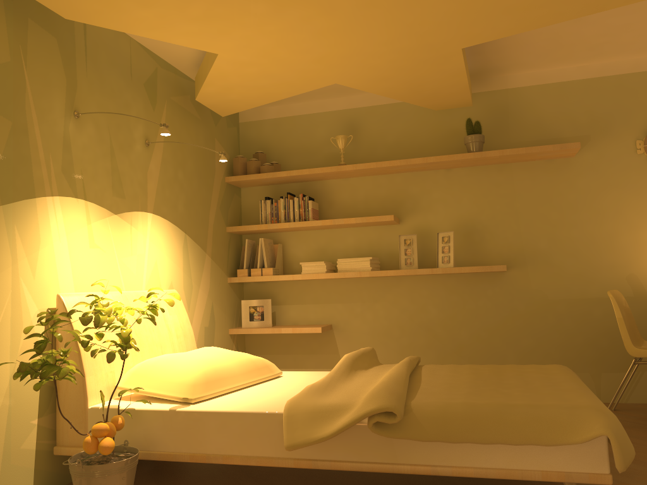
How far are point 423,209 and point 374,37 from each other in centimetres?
170

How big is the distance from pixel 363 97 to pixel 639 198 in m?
2.15

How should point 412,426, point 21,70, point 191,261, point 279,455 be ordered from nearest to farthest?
point 412,426, point 279,455, point 21,70, point 191,261

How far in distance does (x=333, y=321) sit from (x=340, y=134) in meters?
1.51

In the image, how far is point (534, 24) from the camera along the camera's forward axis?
282cm

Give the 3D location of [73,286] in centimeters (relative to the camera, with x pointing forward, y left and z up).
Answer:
(274, 122, -22)

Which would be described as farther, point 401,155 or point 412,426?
point 401,155

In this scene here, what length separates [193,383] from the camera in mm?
2509

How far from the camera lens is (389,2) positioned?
2.55 meters

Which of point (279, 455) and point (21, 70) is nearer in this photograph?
point (279, 455)

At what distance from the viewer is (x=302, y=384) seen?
285cm

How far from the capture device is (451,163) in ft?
13.4

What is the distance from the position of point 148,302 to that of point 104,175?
0.74 metres

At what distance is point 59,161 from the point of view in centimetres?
270

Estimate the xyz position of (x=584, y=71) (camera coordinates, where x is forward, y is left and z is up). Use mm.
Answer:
(4053, -1890, 1241)

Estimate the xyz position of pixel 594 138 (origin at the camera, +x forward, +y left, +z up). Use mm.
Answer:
(4005, -1940, 743)

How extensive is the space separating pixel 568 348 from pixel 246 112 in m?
3.13

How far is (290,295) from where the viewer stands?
456 centimetres

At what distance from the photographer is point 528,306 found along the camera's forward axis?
4.05 m

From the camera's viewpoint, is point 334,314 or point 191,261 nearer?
point 191,261

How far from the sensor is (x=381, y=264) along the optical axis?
437 centimetres

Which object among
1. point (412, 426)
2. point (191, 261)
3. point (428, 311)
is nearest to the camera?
point (412, 426)

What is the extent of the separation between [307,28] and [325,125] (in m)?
1.81
